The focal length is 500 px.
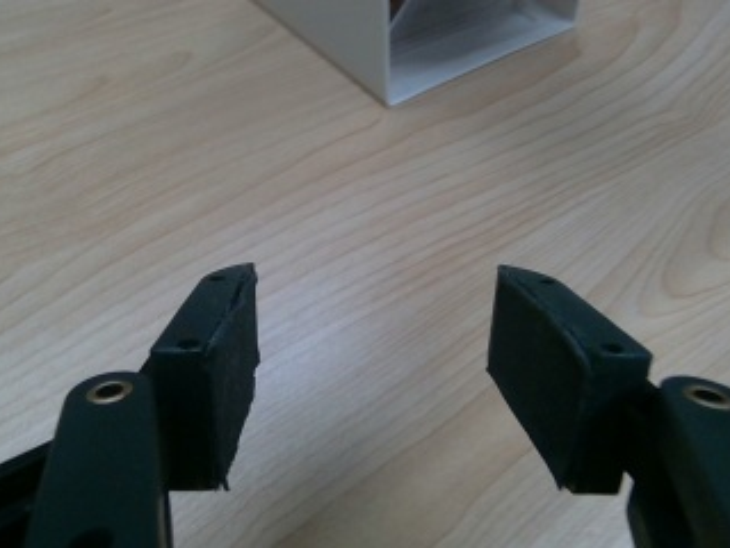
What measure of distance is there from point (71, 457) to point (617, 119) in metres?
0.26

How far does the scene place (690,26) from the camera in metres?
0.29

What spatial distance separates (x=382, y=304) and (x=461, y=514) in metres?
0.07

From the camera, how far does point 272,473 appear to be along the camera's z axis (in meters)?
0.13

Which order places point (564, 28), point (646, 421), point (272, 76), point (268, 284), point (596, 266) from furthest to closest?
point (564, 28) → point (272, 76) → point (596, 266) → point (268, 284) → point (646, 421)

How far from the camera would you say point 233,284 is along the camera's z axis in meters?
0.09

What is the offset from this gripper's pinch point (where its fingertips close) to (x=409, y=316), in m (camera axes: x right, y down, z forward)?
(0.013, 0.007, 0.052)

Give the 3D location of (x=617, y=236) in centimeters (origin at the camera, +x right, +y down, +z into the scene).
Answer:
(9.5, -1.4, 19.6)

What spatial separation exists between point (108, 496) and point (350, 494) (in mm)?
93

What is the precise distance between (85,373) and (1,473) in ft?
0.30

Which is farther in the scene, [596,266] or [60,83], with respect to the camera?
[60,83]

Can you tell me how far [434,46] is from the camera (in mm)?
261

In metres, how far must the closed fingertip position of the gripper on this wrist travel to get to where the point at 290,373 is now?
0.05

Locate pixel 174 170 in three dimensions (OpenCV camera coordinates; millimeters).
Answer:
(-77, -42, 193)

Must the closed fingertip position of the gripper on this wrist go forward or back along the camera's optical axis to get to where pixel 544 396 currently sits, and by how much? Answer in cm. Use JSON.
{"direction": "back", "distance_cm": 3.1}

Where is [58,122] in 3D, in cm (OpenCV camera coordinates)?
(-13.3, -6.6, 20.2)

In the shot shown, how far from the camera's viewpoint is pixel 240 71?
0.24 m

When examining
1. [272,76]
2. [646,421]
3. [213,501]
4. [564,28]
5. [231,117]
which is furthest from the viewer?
[564,28]

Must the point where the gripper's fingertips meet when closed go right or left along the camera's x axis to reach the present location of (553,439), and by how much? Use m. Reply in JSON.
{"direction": "right", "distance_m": 0.028}

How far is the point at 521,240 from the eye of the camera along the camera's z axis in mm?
190

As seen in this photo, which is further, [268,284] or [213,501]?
[268,284]

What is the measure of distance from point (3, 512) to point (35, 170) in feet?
0.56

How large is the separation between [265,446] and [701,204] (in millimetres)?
195

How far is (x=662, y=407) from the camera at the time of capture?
0.07m

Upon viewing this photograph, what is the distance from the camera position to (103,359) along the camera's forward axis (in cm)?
14.3

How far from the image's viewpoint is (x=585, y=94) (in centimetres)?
25.0

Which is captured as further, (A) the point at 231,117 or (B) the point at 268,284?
(A) the point at 231,117
